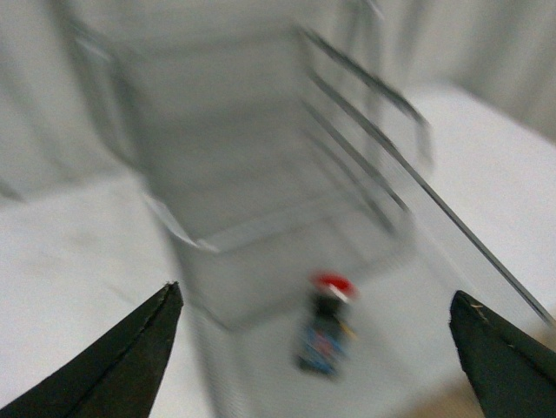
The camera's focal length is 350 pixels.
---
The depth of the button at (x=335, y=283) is 304 mm.
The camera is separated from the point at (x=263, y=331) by 372 mm.
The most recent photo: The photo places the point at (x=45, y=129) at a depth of 467 mm.
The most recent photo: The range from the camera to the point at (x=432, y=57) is 651 mm.
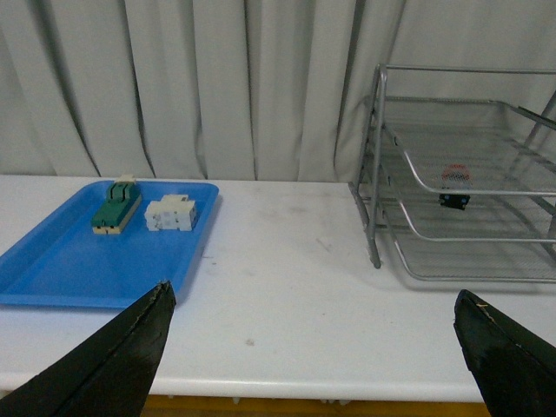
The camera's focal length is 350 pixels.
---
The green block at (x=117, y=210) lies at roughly 600 mm from the camera.
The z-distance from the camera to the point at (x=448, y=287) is 482 mm.
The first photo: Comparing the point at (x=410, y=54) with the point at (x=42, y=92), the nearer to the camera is the point at (x=42, y=92).
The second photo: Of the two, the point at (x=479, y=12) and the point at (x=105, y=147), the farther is the point at (x=105, y=147).
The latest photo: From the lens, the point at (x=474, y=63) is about 610 mm away.
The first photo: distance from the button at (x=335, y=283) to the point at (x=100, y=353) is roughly 251 mm
